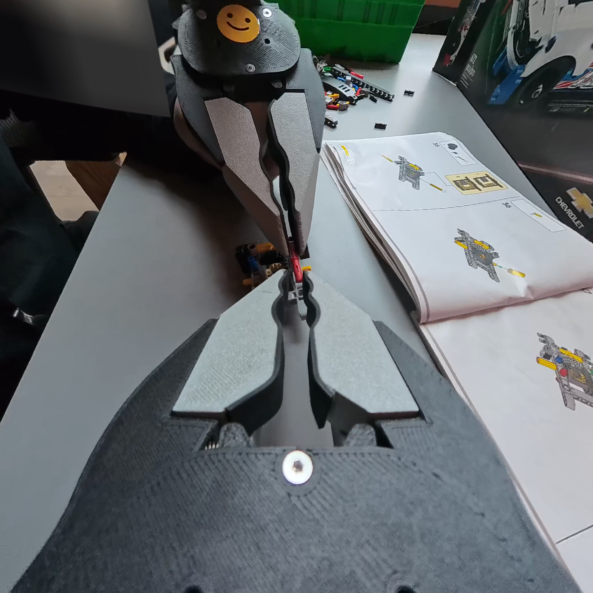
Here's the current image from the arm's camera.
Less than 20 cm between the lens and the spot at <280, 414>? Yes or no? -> yes
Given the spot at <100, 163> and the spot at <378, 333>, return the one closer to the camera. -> the spot at <378, 333>
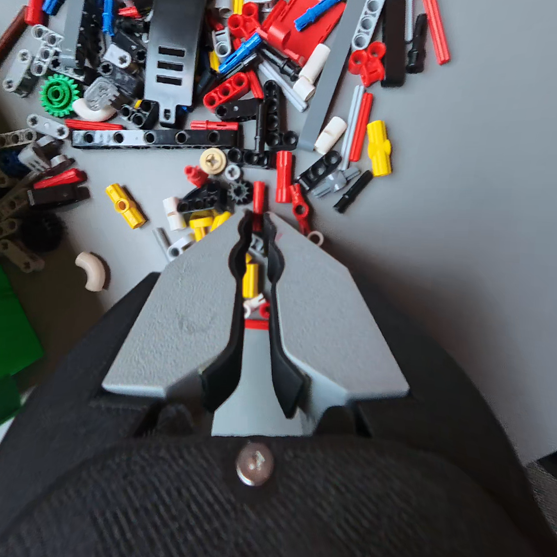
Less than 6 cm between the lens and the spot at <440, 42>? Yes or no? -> no
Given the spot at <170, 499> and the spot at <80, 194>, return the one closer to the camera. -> the spot at <170, 499>
